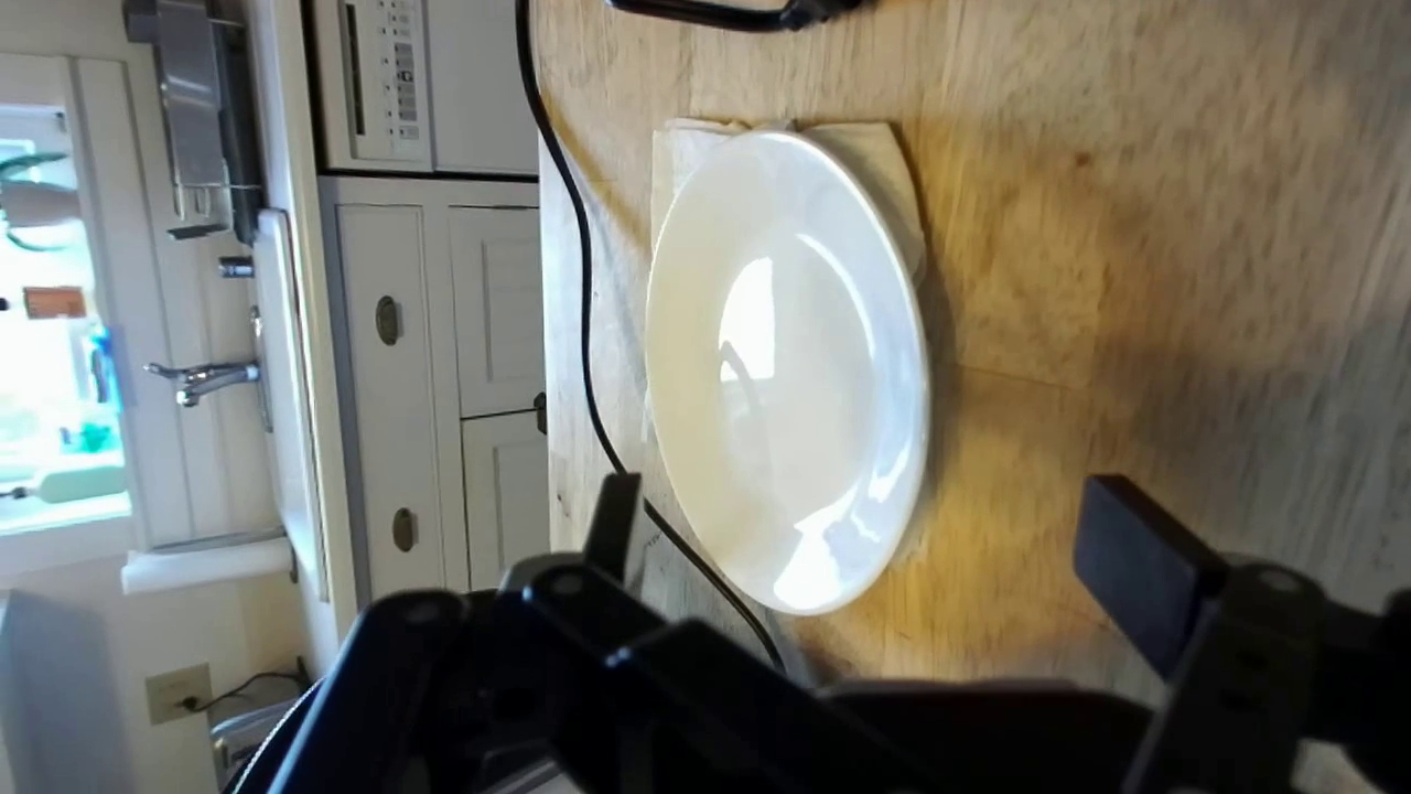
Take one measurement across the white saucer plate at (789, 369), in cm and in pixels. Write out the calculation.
Actual size ≈ 17.0 cm
Opposite edges: (772, 129), (805, 614)
Size in pixels = √((805 − 772)² + (614 − 129)²) = 486 px
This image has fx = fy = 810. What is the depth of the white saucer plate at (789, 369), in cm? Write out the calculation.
Depth = focal length × actual size / size in pixels = 810 × 17.0 / 486 = 28.3 cm
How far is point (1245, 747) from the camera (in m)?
0.08
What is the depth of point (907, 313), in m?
0.24
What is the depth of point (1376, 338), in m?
0.16
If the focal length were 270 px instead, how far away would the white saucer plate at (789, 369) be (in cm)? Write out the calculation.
Depth = focal length × actual size / size in pixels = 270 × 17.0 / 486 = 9.4 cm
